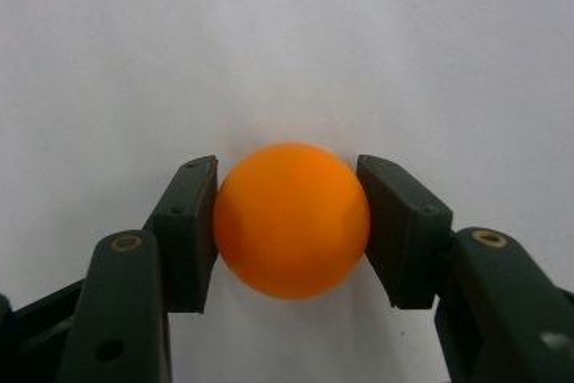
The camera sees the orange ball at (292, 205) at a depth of 7.7 cm.
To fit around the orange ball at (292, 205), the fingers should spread 3.7 cm.
